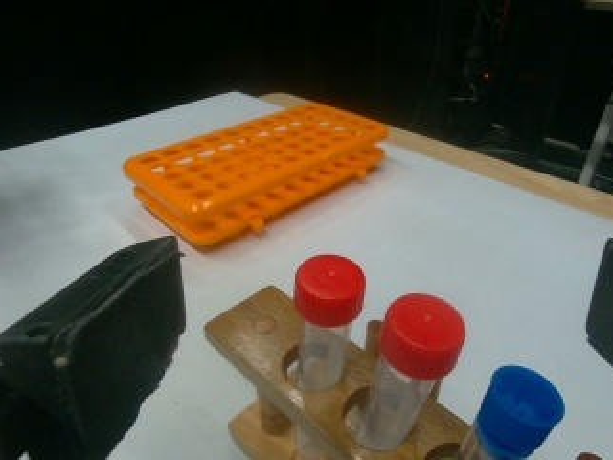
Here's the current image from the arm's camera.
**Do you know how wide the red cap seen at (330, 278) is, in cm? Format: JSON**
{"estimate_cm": 2}

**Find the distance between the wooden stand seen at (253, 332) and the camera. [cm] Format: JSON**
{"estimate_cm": 16}

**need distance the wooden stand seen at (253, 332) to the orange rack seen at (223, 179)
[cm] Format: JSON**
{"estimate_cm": 22}

